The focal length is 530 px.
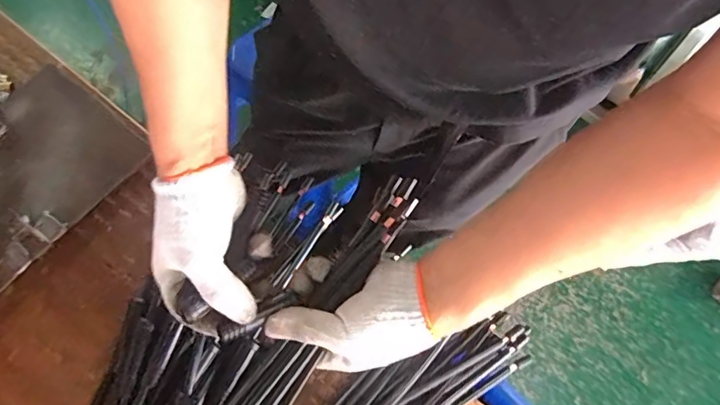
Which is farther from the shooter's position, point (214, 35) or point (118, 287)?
point (118, 287)

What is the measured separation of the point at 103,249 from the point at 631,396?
1304 millimetres

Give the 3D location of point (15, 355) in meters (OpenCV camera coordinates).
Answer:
(-0.354, 0.157, 0.523)

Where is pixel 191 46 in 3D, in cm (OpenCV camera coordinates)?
(-12.9, -11.9, 39.0)

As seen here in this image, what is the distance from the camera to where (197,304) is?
421 millimetres

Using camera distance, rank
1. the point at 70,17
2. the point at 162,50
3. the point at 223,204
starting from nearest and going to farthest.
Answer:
1. the point at 162,50
2. the point at 223,204
3. the point at 70,17

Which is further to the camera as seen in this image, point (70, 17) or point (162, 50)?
point (70, 17)

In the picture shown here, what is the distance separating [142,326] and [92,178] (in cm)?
19.2

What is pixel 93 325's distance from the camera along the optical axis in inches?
21.37

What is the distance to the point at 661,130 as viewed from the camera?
1.134 feet

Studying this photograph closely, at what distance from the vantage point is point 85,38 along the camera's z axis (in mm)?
1496

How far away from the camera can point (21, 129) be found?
584 millimetres

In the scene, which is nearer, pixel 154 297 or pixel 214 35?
pixel 214 35

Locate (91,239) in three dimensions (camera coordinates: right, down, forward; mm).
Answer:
(-295, 40, 559)

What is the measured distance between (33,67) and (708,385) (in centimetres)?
161.4

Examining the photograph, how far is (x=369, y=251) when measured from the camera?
45.9cm

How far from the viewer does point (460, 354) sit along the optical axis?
562 mm

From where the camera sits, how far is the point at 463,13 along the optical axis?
33.2cm

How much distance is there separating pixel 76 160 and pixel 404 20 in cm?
42.7

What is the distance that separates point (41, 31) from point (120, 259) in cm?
122.0

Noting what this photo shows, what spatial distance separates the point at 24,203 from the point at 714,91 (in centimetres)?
62.4

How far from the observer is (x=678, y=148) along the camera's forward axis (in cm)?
33.7

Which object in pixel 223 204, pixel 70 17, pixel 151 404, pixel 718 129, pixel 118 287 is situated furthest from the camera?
pixel 70 17
